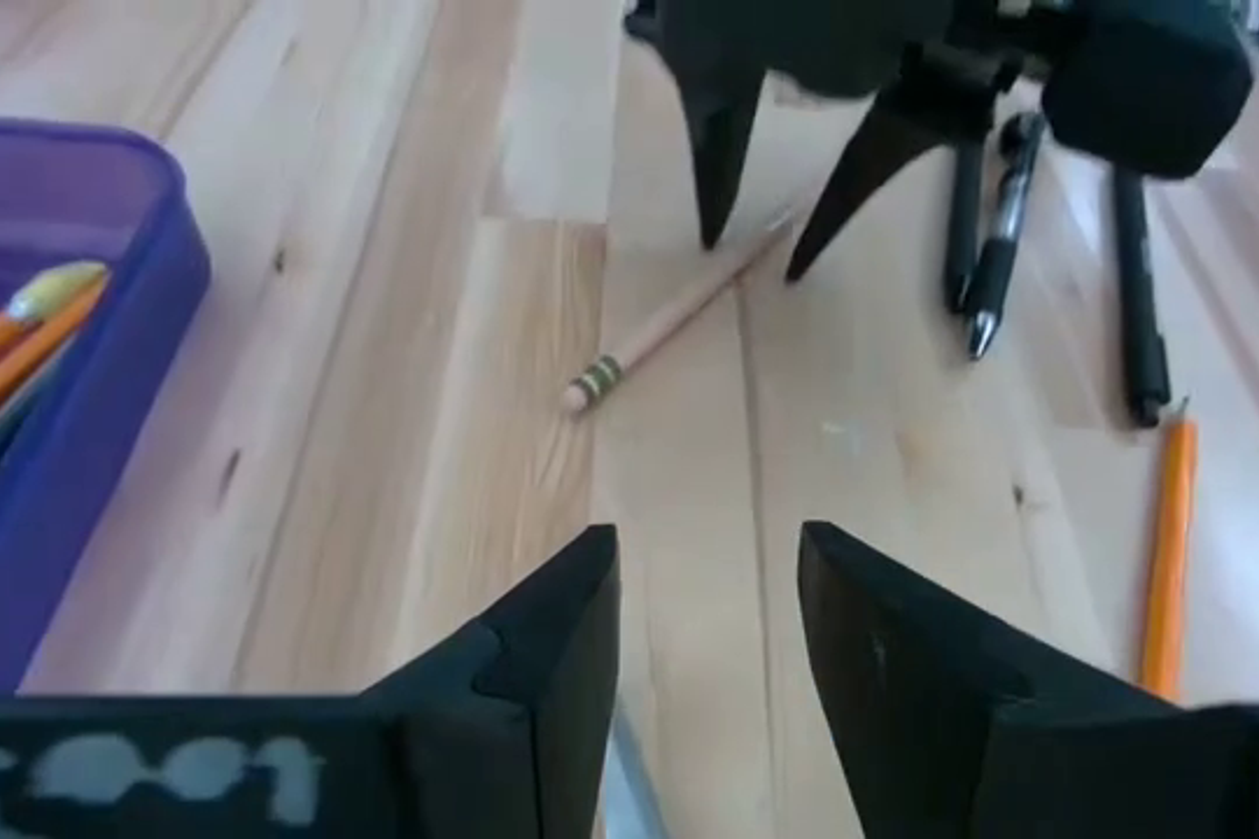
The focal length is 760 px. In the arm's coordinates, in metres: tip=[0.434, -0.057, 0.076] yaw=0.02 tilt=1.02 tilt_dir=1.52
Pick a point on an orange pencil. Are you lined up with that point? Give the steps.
Orange pencil: at (1173, 492)
Going straight down, the gripper lands at: (658, 721)
Gap right in the image ~ 0.149 m
Gap up in the image ~ 0.065 m
Image right, in the arm's axes = (cos(yaw), sin(yaw)) = (cos(0.02), sin(0.02)) = (1.000, 0.020)
Image up, in the arm's axes = (-sin(yaw), cos(yaw)) = (-0.020, 1.000)
Move = gap right * image right + gap up * image up = 0.149 * (1.000, 0.020) + 0.065 * (-0.020, 1.000) = (0.148, 0.068) m
New position = tip + move = (0.434, -0.057) + (0.148, 0.068) = (0.582, 0.011) m
Distance to move = sqrt(0.148**2 + 0.068**2) = 0.163 m
Lined up (within 0.02 m)? 0.163 >= 0.02, so no
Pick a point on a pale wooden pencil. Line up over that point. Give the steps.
Pale wooden pencil: at (605, 374)
Going straight down, the gripper lands at: (658, 721)
Gap right in the image ~ -0.015 m
Gap up in the image ~ 0.096 m
Image right, in the arm's axes = (cos(yaw), sin(yaw)) = (cos(0.02), sin(0.02)) = (1.000, 0.020)
Image up, in the arm's axes = (-sin(yaw), cos(yaw)) = (-0.020, 1.000)
Move = gap right * image right + gap up * image up = -0.015 * (1.000, 0.020) + 0.096 * (-0.020, 1.000) = (-0.017, 0.096) m
New position = tip + move = (0.434, -0.057) + (-0.017, 0.096) = (0.417, 0.039) m
Distance to move = sqrt((-0.017)**2 + 0.096**2) = 0.097 m
Lined up before the move (within 0.02 m)? 0.097 >= 0.02, so no
